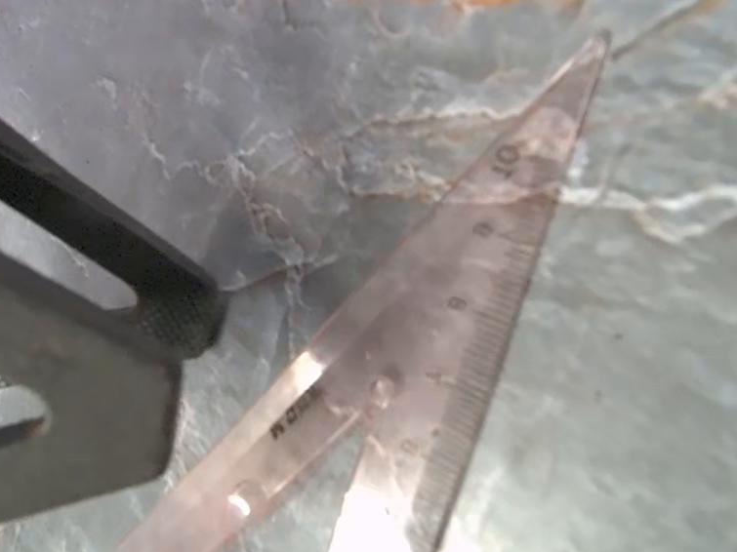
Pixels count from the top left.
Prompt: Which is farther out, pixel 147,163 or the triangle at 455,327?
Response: Pixel 147,163, I'd say.

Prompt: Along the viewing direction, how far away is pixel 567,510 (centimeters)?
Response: The depth is 8.2cm.

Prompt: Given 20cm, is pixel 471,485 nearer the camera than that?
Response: yes

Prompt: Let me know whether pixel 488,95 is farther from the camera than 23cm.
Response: no

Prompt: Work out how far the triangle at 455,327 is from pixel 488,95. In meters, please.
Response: About 0.031m, straight-line.

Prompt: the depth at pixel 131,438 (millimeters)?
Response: 81mm from the camera.

